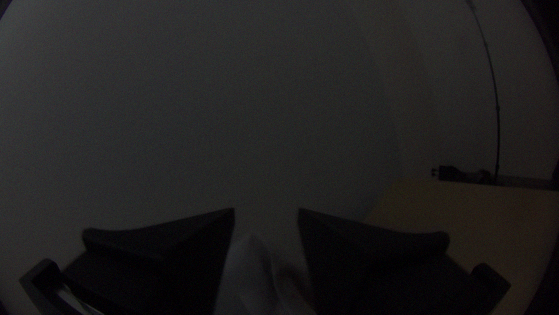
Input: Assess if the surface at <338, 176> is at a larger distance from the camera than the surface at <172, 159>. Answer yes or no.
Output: yes
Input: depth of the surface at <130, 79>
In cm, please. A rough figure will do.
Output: 30
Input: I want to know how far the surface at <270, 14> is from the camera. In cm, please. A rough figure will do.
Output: 44
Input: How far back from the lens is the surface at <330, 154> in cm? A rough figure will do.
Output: 55
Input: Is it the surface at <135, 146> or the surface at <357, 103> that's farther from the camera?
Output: surface at <357, 103>
